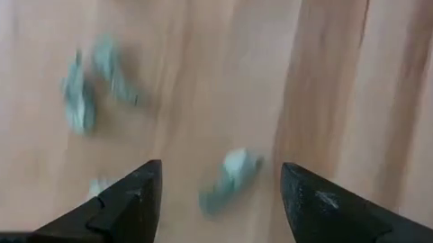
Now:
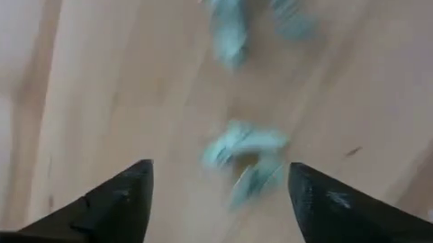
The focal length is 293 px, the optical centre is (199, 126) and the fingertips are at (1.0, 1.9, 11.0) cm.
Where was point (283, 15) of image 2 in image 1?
[120, 93]
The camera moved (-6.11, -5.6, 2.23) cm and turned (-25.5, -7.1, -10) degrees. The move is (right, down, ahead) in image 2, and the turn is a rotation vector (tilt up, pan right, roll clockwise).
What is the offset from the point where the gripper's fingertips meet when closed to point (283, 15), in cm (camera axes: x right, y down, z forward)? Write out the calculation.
Same point in image 1: (120, 93)
Lens distortion: small
Corrected for the turn = (120, 93) rotated by (25.5, 7.1, 10) degrees = (168, -66)
Parallax in x = 168 - 283 = -115 px
Pixels from centre = 168 - 199 = -31 px
Depth = (focal length · move right - pixels from centre · move ahead) / parallax = (293 · (-6.11) - (-31) · 2.23) / (-115) = (-1790.23 - (-69.13)) / (-115) = -1721.1 / (-115) = 15.0 cm
Right of the camera = (x - centre x) · depth / focal length = (283 - 199) · 15.0 / 293 = 4.3 cm
Down from the camera = (y - centre y) · depth / focal length = (15 - 126) · 15.0 / 293 = -5.7 cm
From the fingertips = (right, down, depth) - fingertips = (4.3, -5.7, 15.0) - (1.0, 1.9, 11.0) = (3.3, -7.6, 4.0) cm
If I closed now, would that point be between the fingertips? no
